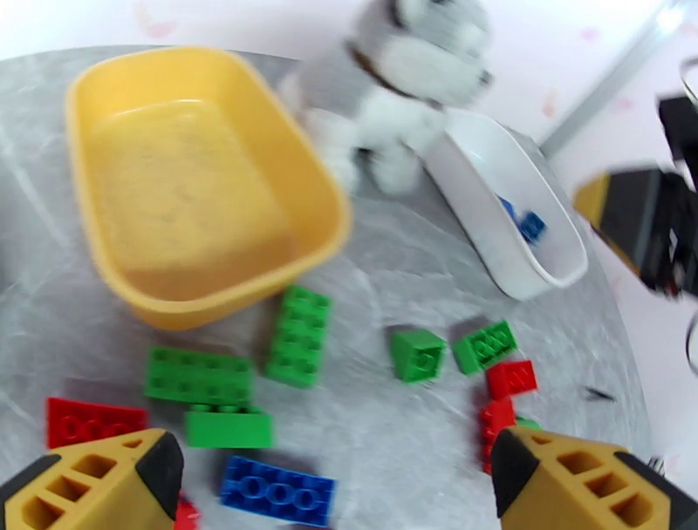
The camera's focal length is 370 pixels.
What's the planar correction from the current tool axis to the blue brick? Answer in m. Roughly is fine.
left 0.04 / down 0.11
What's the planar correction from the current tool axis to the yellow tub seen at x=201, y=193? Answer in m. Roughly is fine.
left 0.11 / up 0.02
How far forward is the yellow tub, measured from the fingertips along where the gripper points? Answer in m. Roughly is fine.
0.21
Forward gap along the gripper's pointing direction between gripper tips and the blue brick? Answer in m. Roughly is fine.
0.04
